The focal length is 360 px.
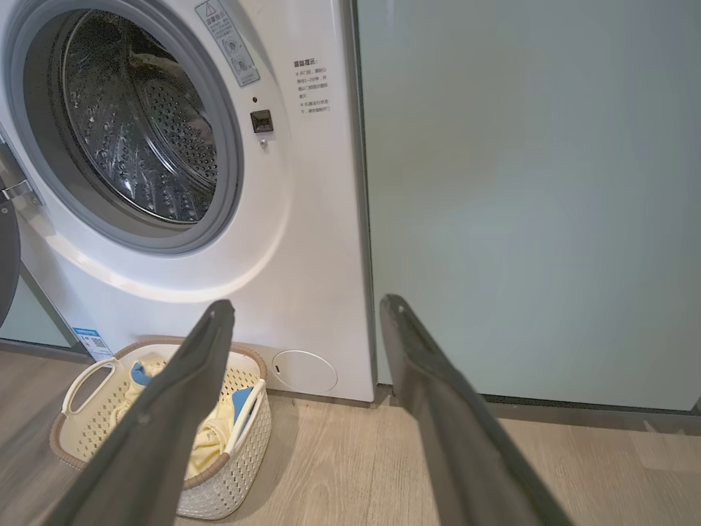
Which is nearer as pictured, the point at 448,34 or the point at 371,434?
the point at 448,34

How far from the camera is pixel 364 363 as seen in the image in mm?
549

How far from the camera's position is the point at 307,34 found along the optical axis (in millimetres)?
308

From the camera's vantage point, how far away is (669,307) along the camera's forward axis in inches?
16.61

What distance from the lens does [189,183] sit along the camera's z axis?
53.0 cm

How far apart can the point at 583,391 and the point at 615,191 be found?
29.6 centimetres

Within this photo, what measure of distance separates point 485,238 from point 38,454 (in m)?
0.846

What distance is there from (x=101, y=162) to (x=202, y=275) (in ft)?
0.795

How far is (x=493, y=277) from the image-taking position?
429 millimetres

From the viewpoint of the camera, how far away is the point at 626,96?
312 mm

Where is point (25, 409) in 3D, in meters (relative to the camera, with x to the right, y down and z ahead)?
(-0.700, 0.319, 0.673)

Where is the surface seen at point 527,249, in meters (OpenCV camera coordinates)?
(0.188, -0.014, 0.403)

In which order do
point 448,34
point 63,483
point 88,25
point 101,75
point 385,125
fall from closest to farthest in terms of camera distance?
1. point 448,34
2. point 385,125
3. point 88,25
4. point 101,75
5. point 63,483

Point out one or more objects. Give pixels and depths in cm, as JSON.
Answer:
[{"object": "basket", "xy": [222, 483], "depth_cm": 41.5}]

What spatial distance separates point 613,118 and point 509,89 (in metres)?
0.093

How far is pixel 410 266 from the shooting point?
0.435m

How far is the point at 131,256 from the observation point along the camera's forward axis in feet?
1.726

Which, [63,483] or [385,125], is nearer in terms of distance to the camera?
[385,125]
